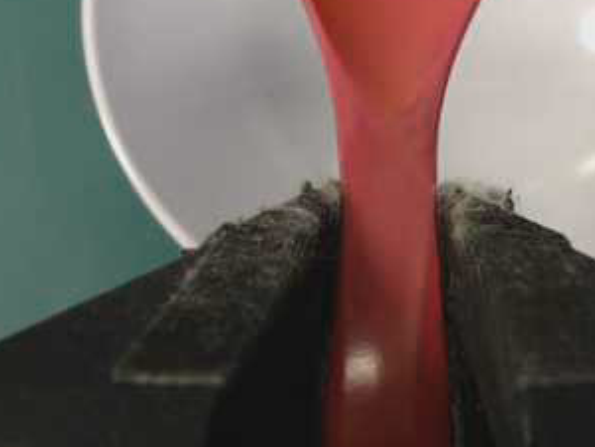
Q: Please tell me the depth of point (4,8) as seen from the camera.
Options: 13.5 inches | 6.9 inches
A: 13.5 inches
Q: Is it more than 30 inches from the camera to point (100,179)?
Options: Yes | No
A: No
Q: Estimate the true distance between point (536,0) and point (121,177).
Options: 4.4 inches | 6.9 inches
A: 4.4 inches
Q: What's the range from the camera to point (510,118)?
Options: 12.2 inches | 17.1 inches
A: 12.2 inches
Q: Give me the range from the camera to point (121,177).
Options: 26.4 inches | 54.9 inches | 6.1 inches | 12.7 inches
A: 12.7 inches
Q: Report the depth value at point (250,30).
Options: 2.0 inches | 12.0 inches | 6.5 inches | 3.6 inches
A: 12.0 inches
